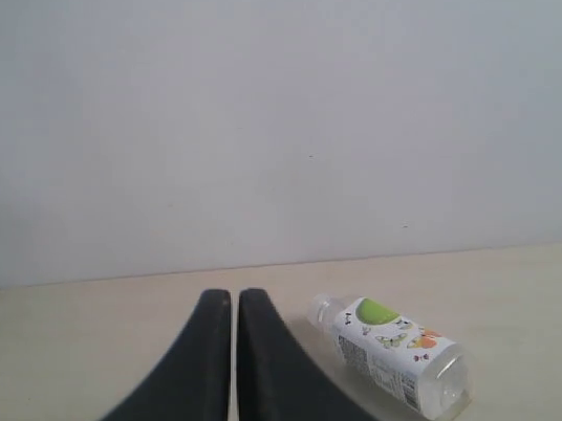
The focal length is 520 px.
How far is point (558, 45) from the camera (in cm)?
49.8
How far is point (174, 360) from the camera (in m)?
0.09
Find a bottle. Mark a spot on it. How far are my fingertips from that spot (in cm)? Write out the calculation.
Where the fingertips would meet: at (229, 320), depth ≈ 12.0 cm
Bottle: at (391, 354), depth ≈ 47.4 cm
Forward = object depth − fingertip depth = 47.4 − 12.0 = 35.4 cm
Right of the fingertips ≈ 14.6 cm
Down from the fingertips ≈ 12.4 cm
Straight-line distance = √(forward² + right² + down²) = √(35.4² + 14.6² + 12.4²) = 40.3 cm
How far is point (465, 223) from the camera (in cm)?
63.1
